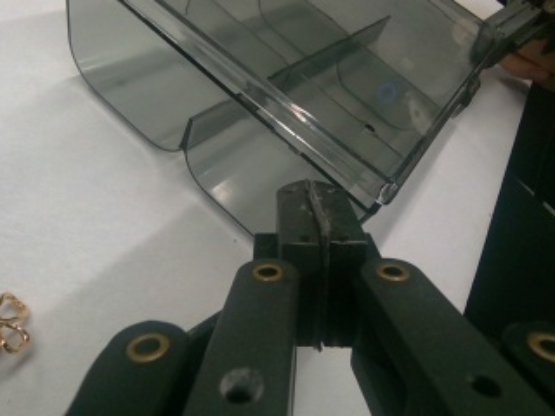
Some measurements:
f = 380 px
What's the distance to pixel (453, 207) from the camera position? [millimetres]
About 197 millimetres.
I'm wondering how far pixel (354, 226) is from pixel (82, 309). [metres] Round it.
About 0.08 metres.
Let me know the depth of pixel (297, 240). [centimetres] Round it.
About 8 centimetres.
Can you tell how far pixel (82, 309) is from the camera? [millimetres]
About 101 millimetres.
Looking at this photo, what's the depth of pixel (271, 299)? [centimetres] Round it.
About 7 centimetres.
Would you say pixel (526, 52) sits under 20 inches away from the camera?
Yes.
